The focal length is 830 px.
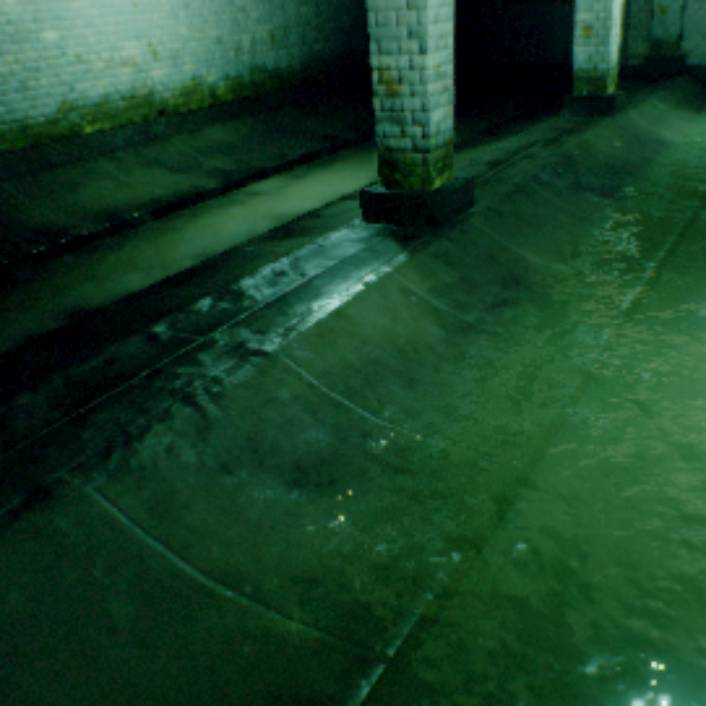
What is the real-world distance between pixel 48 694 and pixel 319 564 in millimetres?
989

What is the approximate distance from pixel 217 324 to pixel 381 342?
877 millimetres

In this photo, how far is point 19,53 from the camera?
857 centimetres

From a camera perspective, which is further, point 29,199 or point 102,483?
point 29,199

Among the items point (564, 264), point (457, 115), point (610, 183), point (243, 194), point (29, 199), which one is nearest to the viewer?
point (564, 264)

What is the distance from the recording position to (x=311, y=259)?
5381mm

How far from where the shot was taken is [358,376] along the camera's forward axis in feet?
13.7

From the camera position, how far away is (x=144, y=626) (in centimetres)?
274

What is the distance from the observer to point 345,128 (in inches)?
482

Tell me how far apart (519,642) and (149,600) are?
126 centimetres

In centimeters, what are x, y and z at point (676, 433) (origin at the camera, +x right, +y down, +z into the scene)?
(157, 39, 401)

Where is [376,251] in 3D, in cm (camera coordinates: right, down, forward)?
(16, -67, 545)

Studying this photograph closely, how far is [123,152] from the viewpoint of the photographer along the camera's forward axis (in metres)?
9.70

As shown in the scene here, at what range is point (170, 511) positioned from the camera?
3151mm

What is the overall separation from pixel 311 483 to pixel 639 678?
1.45m

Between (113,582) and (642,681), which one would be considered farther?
(113,582)

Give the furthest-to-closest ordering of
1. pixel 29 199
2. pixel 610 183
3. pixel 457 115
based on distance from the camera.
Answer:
pixel 457 115 > pixel 29 199 > pixel 610 183

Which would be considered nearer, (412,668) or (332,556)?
(412,668)

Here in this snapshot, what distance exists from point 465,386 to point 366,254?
149cm

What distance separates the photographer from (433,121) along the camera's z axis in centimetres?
573

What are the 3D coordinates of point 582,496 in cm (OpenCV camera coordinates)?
(100, 62, 359)

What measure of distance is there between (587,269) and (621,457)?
2279 mm

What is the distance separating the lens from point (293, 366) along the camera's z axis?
404 centimetres
